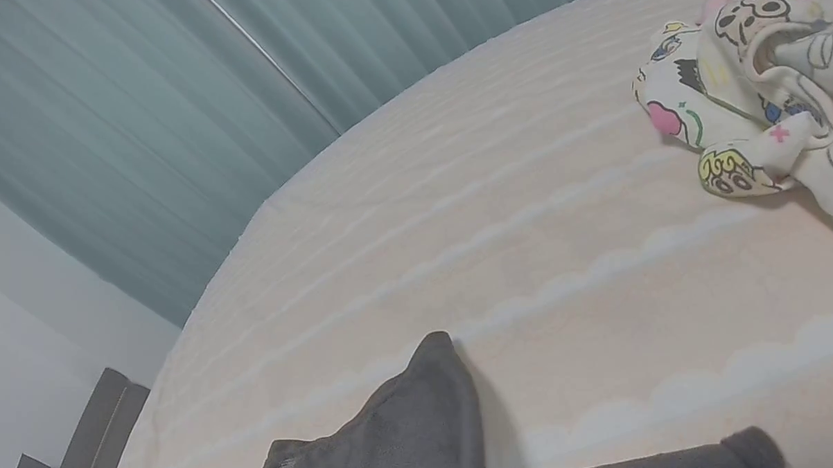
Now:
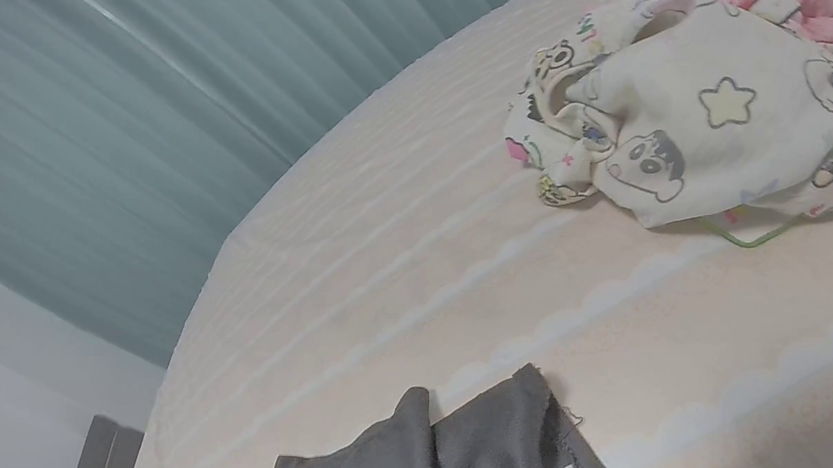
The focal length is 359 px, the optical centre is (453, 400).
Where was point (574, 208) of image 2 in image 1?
[755, 203]
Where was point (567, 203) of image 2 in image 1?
[749, 194]
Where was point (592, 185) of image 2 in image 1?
[792, 177]
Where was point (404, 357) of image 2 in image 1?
[496, 370]
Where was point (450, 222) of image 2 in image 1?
[563, 194]
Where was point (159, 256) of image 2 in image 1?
[192, 215]
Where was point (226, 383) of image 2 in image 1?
[238, 359]
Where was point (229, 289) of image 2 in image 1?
[258, 253]
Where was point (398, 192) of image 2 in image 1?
[480, 157]
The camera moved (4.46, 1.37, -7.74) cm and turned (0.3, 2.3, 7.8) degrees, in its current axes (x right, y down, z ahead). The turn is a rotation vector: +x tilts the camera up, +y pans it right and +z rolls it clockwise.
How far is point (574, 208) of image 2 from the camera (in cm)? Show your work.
Match in image 1: (755, 203)
Lens distortion: too large to triangulate
Depth ≈ 20.8 cm
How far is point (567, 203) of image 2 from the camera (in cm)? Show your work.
Match in image 1: (749, 194)
Lens distortion: too large to triangulate
Depth ≈ 20.7 cm
